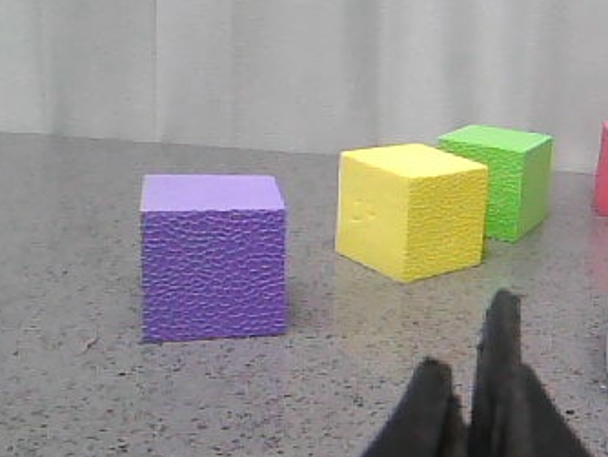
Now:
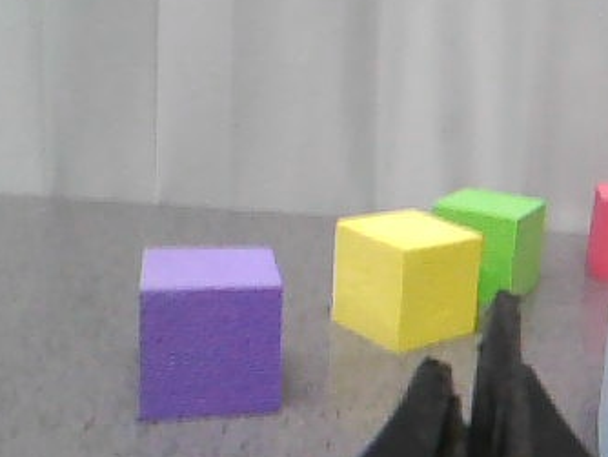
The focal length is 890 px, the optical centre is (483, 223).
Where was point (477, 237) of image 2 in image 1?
[484, 167]
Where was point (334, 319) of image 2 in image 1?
[338, 251]
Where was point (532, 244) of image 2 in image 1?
[539, 177]
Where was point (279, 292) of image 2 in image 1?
[282, 216]
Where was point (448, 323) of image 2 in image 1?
[454, 253]
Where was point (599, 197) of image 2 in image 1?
[607, 133]
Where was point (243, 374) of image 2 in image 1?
[247, 294]
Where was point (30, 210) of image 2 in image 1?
[30, 148]
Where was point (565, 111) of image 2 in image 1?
[572, 49]
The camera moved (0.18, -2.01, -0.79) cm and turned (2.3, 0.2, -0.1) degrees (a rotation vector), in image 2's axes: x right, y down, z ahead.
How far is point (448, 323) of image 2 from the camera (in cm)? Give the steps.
Same point in image 1: (454, 253)
Lens distortion: small
Corrected for the turn = (454, 253) rotated by (-2.3, -0.2, 0.1) degrees = (451, 289)
Shift in y = 289 - 323 = -34 px
Pixels from centre = 289 - 223 = 66 px
Depth = (focal length * move down - pixels from centre * move ahead) / shift = (890 * (-2.01) - 66 * (-0.79)) / (-34) = (-1788.9 - (-52.14)) / (-34) = -1736.76 / (-34) = 51.1 cm
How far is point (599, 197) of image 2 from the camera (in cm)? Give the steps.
Same point in image 1: (607, 133)
Lens distortion: small
Corrected for the turn = (607, 133) rotated by (-2.3, -0.2, 0.1) degrees = (604, 169)
Shift in y = 169 - 197 = -28 px
Pixels from centre = 169 - 223 = -54 px
Depth = (focal length * move down - pixels from centre * move ahead) / shift = (890 * (-2.01) - (-54) * (-0.79)) / (-28) = (-1788.9 - 42.66) / (-28) = -1831.56 / (-28) = 65.4 cm
